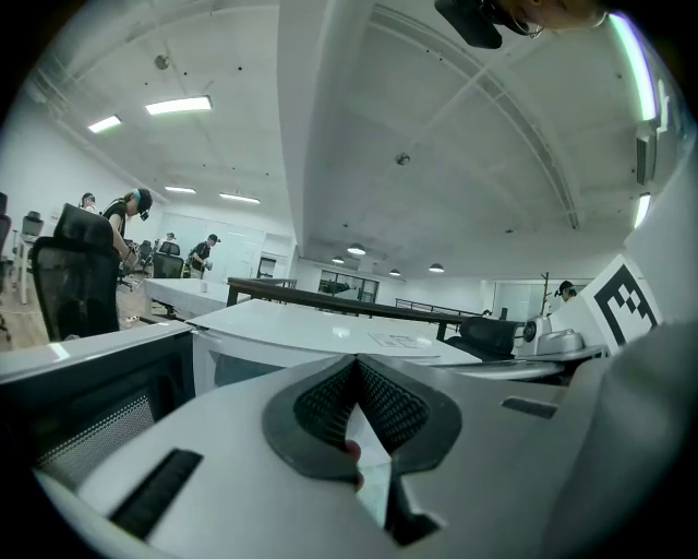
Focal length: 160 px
The microwave near (317, 334) from the point at (360, 367), distance in meters?
approximately 0.15 meters
What is the true 3D distance from the point at (255, 166) to the point at (257, 250) in meters?
approximately 2.26 meters
How far would I have to move to get from the point at (287, 230) to the point at (267, 356) in a straight line in meters?
approximately 5.10 meters
Pick the farther one: the point at (267, 356) or the microwave near (317, 334).
the microwave near (317, 334)
